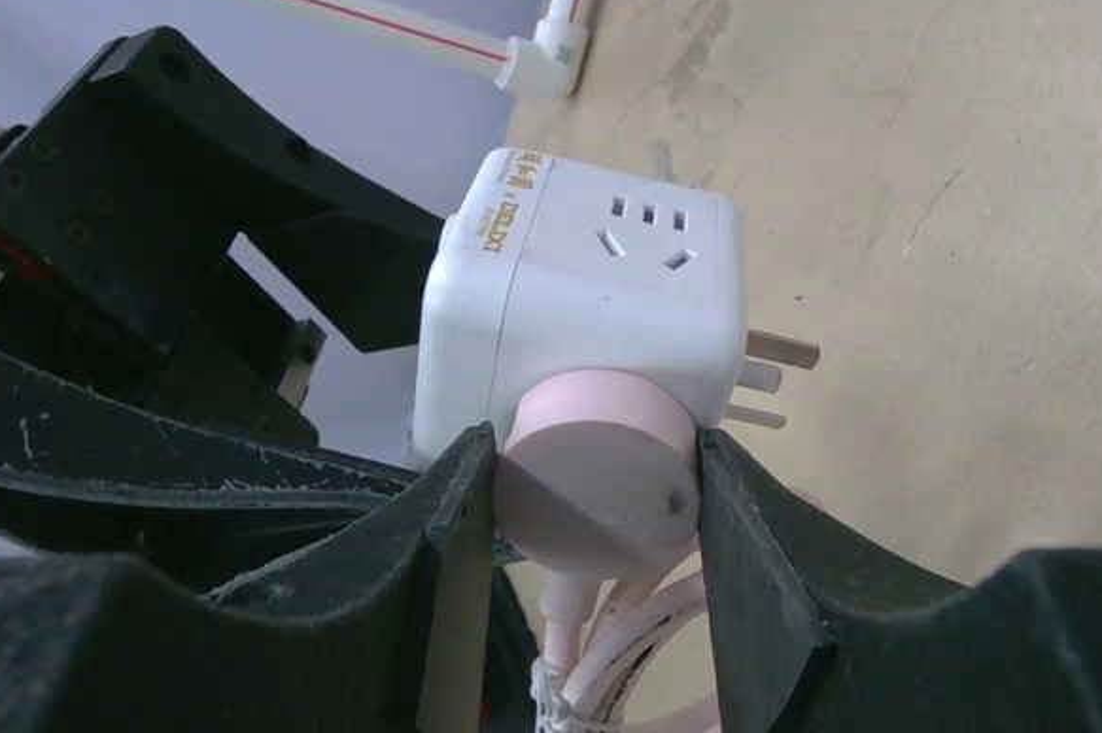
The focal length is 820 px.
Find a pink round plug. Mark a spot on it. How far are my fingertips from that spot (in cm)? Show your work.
Where the fingertips would meet: pixel (602, 436), depth ≈ 14.8 cm
Pink round plug: pixel (594, 488), depth ≈ 13.7 cm
Ahead = object depth - fingertip depth = 13.7 - 14.8 = -1.1 cm
Right of the fingertips ≈ -0.1 cm
Down from the fingertips ≈ 0.7 cm
Total distance = √(ahead² + right² + down²) = √((-1.1)² + (-0.1)² + 0.7²) = 1.3 cm
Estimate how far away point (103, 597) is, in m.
0.03
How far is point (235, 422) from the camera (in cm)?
19.5
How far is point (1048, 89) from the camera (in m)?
0.21
